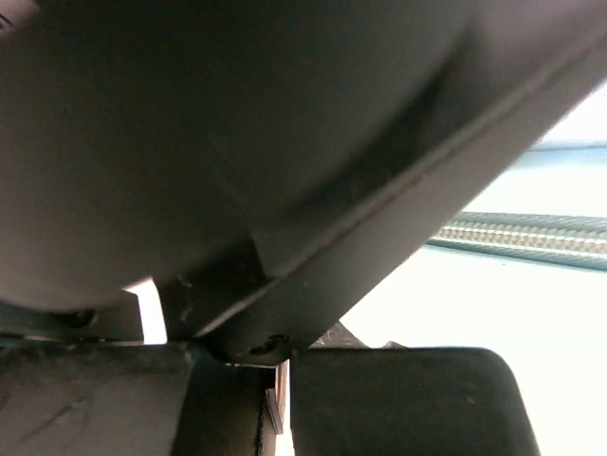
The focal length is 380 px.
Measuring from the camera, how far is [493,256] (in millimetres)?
236

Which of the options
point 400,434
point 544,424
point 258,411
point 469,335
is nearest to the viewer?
point 400,434

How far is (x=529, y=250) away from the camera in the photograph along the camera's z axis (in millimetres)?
222

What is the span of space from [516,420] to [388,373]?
0.01 metres

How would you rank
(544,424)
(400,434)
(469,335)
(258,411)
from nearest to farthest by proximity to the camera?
1. (400,434)
2. (258,411)
3. (544,424)
4. (469,335)

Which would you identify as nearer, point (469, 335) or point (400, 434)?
point (400, 434)

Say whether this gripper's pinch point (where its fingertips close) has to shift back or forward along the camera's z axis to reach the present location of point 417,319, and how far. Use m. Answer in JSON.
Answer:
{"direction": "forward", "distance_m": 0.092}

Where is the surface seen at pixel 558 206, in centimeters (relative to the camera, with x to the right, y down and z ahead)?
(15.4, -1.5, 22.6)

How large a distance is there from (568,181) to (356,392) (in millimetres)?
259

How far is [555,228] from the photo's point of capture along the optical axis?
0.22m

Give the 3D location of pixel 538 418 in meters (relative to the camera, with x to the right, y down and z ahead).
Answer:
(0.111, 0.089, 0.177)

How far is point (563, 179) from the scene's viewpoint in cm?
23.3

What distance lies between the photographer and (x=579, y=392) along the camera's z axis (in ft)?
0.57

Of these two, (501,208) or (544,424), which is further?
(501,208)

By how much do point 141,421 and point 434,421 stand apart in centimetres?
2.3

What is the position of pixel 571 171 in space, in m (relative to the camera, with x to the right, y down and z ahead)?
(0.167, -0.037, 0.233)

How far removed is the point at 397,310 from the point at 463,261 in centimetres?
5.3

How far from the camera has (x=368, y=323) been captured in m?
0.26

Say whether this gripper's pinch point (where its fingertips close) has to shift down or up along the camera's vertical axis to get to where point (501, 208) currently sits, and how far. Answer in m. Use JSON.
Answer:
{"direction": "up", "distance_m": 0.034}

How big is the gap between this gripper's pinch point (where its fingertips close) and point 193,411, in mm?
114

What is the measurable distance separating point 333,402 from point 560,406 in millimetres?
199

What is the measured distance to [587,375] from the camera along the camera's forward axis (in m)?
0.17

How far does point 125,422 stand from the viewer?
3.0cm

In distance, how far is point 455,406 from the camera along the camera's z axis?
0.03 meters

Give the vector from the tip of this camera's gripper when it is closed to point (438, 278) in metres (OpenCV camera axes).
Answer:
(0.093, 0.013, 0.099)

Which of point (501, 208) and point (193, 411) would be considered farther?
point (501, 208)

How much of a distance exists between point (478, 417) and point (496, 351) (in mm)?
205
